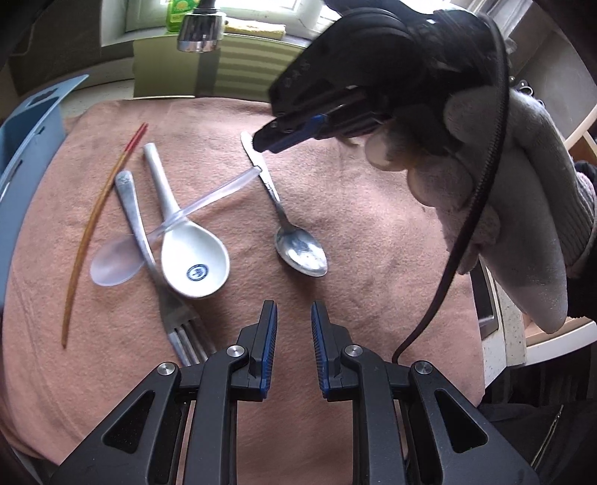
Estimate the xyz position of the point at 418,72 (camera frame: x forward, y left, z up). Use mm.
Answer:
(65, -53, 75)

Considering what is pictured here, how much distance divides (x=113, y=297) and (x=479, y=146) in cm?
22.2

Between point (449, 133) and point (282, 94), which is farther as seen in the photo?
point (282, 94)

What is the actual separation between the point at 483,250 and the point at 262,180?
174 mm

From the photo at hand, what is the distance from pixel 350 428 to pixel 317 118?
0.742ft

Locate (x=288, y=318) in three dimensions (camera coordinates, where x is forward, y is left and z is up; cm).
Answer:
(15.0, 0.4, -4.8)

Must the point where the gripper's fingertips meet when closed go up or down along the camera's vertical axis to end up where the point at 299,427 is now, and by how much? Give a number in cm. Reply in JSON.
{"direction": "down", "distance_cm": 8.4}

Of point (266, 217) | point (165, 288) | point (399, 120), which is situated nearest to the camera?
point (399, 120)

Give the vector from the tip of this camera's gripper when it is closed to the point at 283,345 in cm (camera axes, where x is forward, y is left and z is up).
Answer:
(1.1, 0.7, -2.9)

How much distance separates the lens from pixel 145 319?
0.397 ft

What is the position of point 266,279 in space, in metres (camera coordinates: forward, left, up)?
(0.158, 0.020, -0.022)

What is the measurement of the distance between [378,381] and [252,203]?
15.6 centimetres

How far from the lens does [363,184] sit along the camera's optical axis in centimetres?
23.4

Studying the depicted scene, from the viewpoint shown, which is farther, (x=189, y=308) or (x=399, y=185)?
(x=399, y=185)

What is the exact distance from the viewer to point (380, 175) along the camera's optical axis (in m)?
0.251

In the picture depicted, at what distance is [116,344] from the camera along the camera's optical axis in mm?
106

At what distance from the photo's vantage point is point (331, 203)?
0.207 m

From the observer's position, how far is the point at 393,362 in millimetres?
155

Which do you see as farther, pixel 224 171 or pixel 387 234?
pixel 387 234

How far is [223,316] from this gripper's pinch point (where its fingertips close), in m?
0.047

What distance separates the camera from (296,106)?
111mm

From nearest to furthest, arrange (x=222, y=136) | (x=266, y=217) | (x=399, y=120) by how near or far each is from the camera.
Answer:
(x=399, y=120)
(x=266, y=217)
(x=222, y=136)

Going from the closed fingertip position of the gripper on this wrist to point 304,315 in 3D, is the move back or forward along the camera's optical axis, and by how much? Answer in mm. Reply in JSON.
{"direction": "forward", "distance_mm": 24}

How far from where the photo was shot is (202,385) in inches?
2.38

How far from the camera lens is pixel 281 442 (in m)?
0.110

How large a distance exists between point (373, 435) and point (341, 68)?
132 millimetres

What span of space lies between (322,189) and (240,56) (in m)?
0.241
